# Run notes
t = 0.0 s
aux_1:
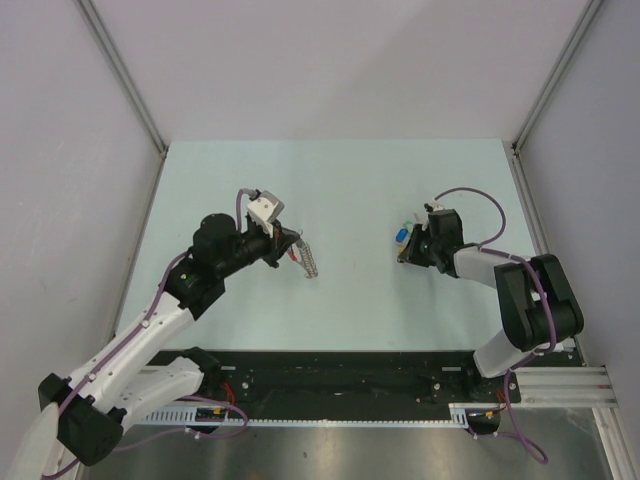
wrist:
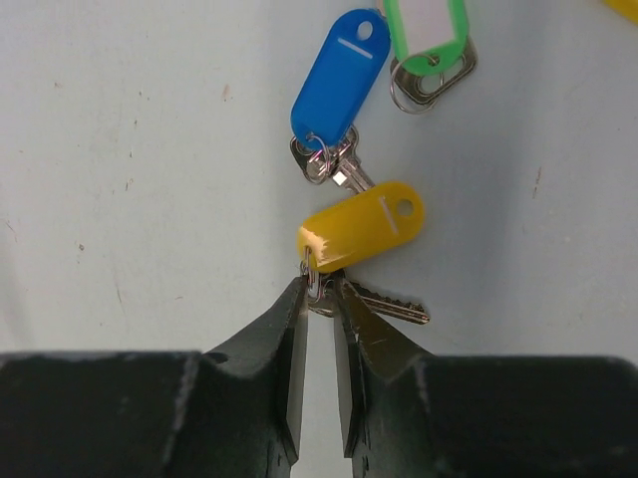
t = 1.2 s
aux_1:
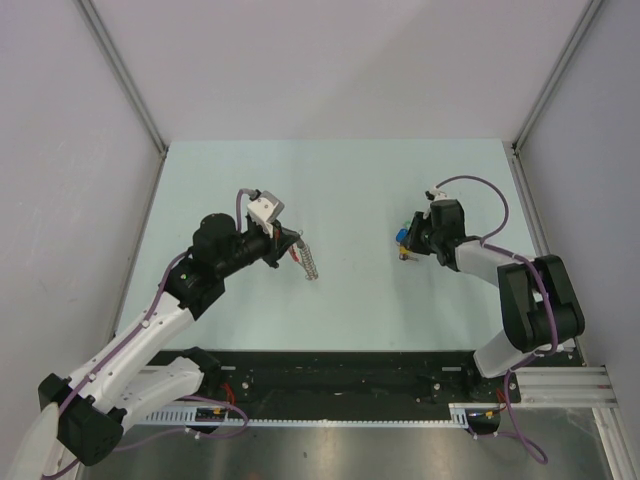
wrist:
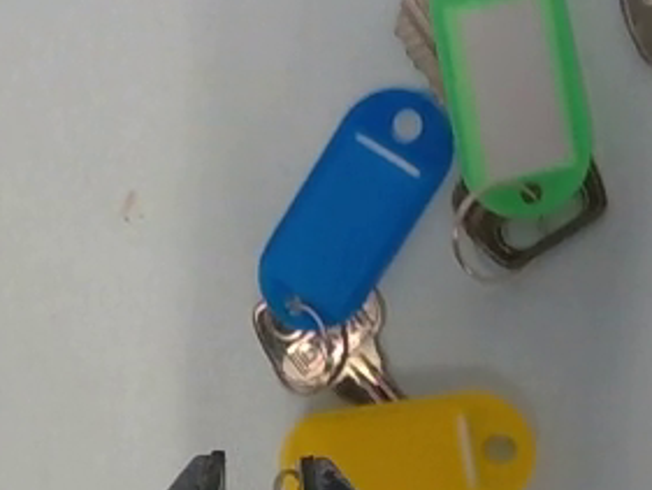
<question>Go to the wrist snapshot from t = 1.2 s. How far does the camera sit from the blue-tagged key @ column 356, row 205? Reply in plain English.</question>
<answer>Looking through the camera, the blue-tagged key @ column 356, row 205 is about 17.3 centimetres away.</answer>
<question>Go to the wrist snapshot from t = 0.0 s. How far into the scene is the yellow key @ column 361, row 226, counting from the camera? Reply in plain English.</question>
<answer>Looking through the camera, the yellow key @ column 361, row 226 is about 13.8 centimetres away.</answer>
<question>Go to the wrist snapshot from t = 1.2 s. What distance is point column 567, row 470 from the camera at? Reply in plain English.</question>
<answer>The depth at point column 567, row 470 is 16.5 centimetres.</answer>
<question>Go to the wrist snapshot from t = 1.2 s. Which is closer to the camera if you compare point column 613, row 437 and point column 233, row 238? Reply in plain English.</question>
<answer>Between point column 613, row 437 and point column 233, row 238, the lens is nearest to point column 613, row 437.</answer>
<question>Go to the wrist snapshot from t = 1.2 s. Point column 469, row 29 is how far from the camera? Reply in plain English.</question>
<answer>Point column 469, row 29 is at a depth of 16.9 centimetres.</answer>
